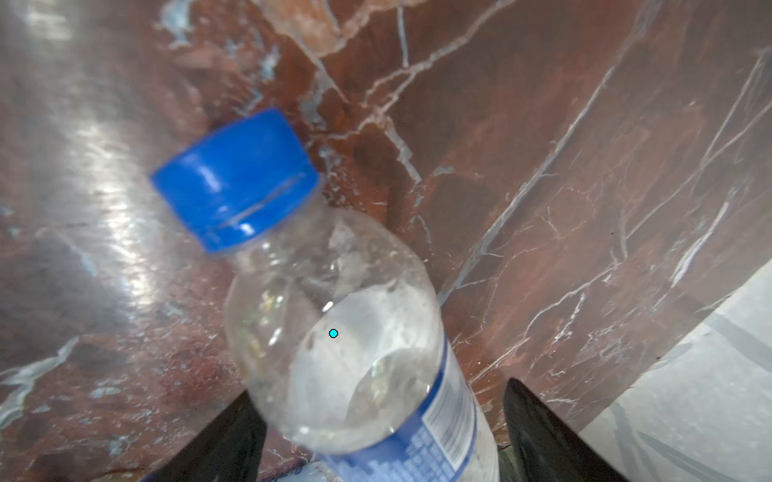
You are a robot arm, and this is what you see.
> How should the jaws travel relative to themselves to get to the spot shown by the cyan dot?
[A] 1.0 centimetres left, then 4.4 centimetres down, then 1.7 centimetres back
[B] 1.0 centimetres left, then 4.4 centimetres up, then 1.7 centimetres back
B
